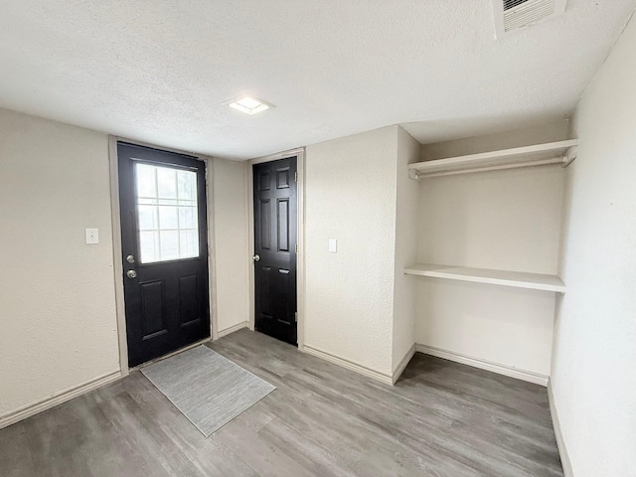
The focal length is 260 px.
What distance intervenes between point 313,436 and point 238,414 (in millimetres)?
582

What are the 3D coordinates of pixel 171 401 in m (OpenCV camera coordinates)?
(-1.15, 1.28, 2.04)

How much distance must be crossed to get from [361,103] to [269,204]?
171cm

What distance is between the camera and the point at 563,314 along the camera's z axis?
178 centimetres

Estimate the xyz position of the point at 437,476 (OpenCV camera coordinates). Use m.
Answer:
(0.66, 1.31, 1.43)

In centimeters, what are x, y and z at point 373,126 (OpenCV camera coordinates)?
(45, -91, 212)

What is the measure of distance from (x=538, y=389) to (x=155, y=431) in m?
2.94

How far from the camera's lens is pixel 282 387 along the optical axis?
2.22 metres

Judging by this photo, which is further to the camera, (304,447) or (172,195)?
(172,195)

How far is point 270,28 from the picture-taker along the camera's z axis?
1.03m

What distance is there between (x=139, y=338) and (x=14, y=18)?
2424mm

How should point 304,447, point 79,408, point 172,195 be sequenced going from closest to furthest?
point 304,447
point 79,408
point 172,195

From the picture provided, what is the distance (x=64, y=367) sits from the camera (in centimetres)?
204

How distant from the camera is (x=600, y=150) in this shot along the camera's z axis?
1.28 m

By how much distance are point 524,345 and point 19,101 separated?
163 inches

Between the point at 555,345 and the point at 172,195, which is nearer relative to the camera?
the point at 555,345

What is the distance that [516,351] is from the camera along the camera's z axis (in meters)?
2.31

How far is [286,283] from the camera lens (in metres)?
3.01

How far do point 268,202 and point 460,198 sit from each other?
2.05 metres

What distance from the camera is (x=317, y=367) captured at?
2.53 meters

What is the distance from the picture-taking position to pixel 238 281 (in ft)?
11.0

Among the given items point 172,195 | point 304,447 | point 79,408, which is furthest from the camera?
point 172,195
